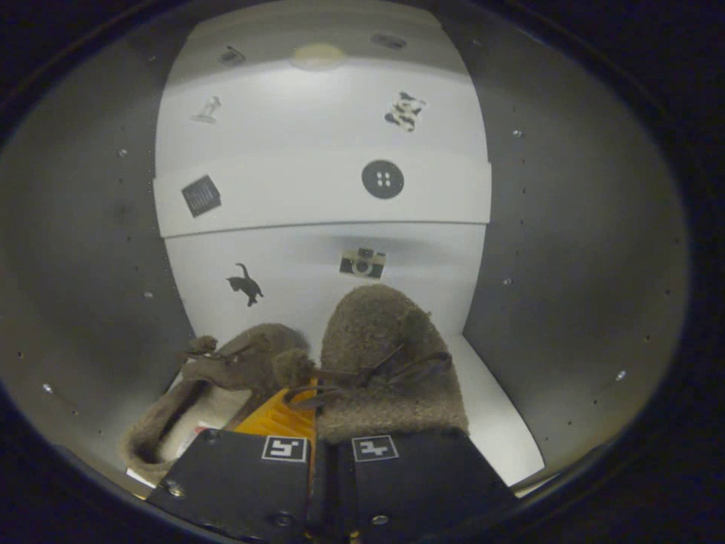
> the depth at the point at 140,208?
approximately 14.9 centimetres
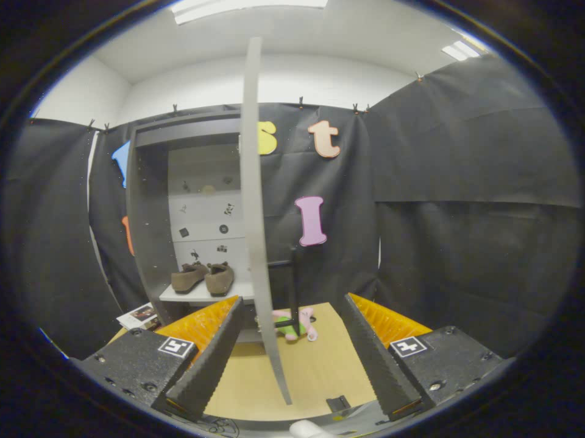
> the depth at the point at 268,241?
approximately 105.9 centimetres
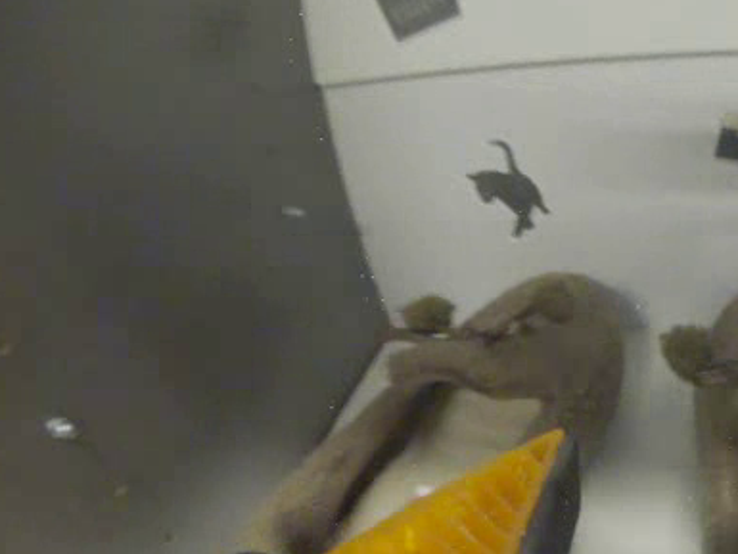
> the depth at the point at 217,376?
approximately 23.9 centimetres
